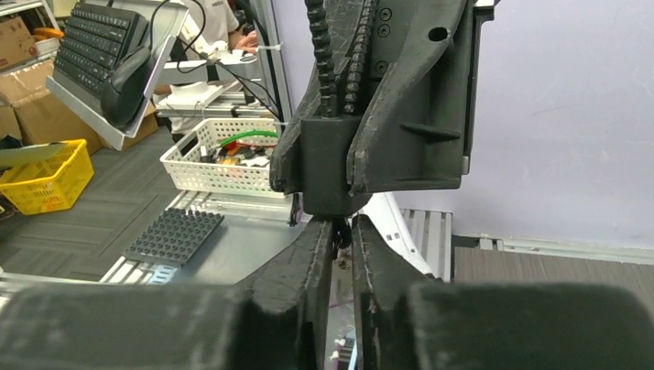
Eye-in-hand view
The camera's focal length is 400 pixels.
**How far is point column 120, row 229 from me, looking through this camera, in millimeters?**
2159 mm

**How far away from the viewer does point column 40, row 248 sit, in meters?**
2.110 m

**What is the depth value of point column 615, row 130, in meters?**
0.574 m

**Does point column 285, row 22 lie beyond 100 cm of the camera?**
nope

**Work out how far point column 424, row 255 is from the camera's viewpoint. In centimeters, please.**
66.6 cm

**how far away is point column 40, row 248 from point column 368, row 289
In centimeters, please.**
253.0 cm

